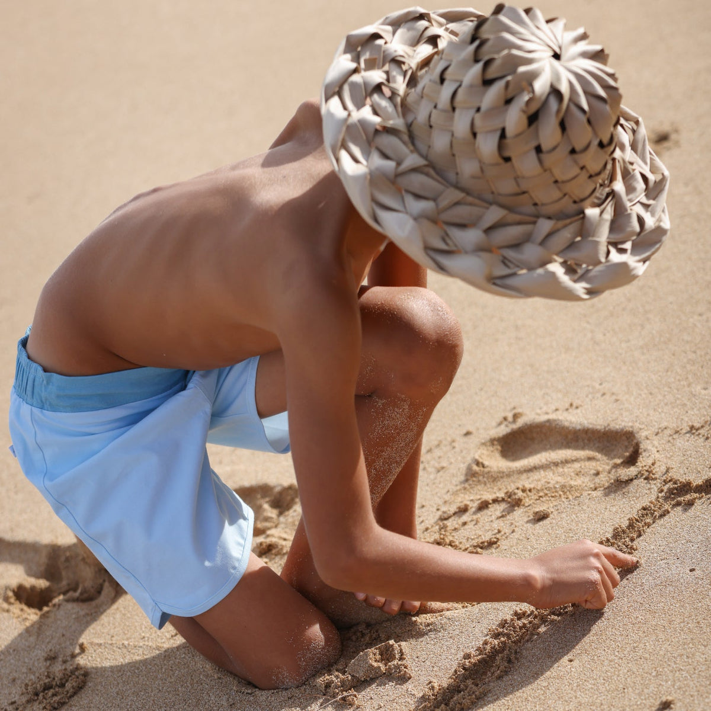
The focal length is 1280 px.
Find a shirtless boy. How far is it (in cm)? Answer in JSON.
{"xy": [230, 363], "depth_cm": 145.4}
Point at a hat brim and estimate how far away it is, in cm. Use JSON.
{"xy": [463, 215], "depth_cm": 114.7}
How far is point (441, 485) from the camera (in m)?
1.68
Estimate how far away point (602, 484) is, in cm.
153.1
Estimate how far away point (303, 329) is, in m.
1.19
